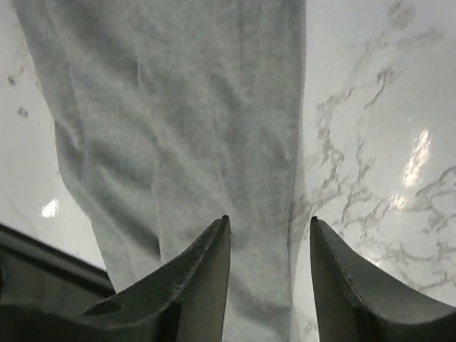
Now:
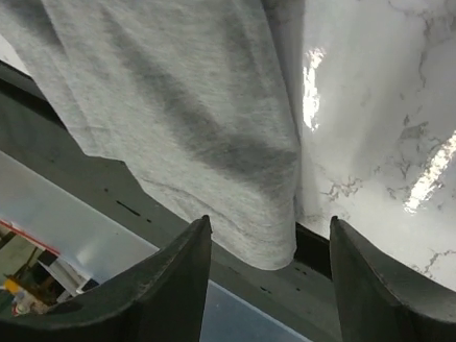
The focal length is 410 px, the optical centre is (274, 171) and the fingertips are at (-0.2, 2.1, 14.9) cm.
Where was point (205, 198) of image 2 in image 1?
[230, 337]
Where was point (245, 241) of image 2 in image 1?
out of view
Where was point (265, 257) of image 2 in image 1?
out of view
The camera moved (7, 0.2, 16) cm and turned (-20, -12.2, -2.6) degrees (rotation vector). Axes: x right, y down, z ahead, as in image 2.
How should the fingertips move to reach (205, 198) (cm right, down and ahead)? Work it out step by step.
Same point in image 1: (230, 337)
Lens distortion: small
Corrected for the turn = (230, 337) rotated by (20, 12.2, 2.6) degrees = (315, 185)
Shift in x = 315 - 205 = 110 px
Pixels from centre = 315 - 274 = 41 px
Depth = (focal length * move right - pixels from centre * move ahead) / shift = (410 * 7 - 41 * 16) / 110 = (2870 - 656) / 110 = 2214 / 110 = 20.1 cm
Right of the camera = (x - centre x) * depth / focal length = (205 - 274) * 20.1 / 410 = -3.4 cm
Down from the camera = (y - centre y) * depth / focal length = (198 - 171) * 20.1 / 410 = 1.3 cm
Offset = (right, down, depth) - fingertips = (-3.4, 1.3, 20.1) - (-0.2, 2.1, 14.9) = (-3.2, -0.8, 5.2) cm
Between the fingers? no
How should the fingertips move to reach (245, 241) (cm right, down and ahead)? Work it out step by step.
Same point in image 1: out of view, so can't triangulate
Estimated depth ~ 19.2 cm
Right of the camera = (x - centre x) * depth / focal length = (245 - 274) * 19.2 / 410 = -1.4 cm
Down from the camera = (y - centre y) * depth / focal length = (241 - 171) * 19.2 / 410 = 3.3 cm
Offset = (right, down, depth) - fingertips = (-1.4, 3.3, 19.2) - (-0.2, 2.1, 14.9) = (-1.2, 1.2, 4.3) cm
Between the fingers? no
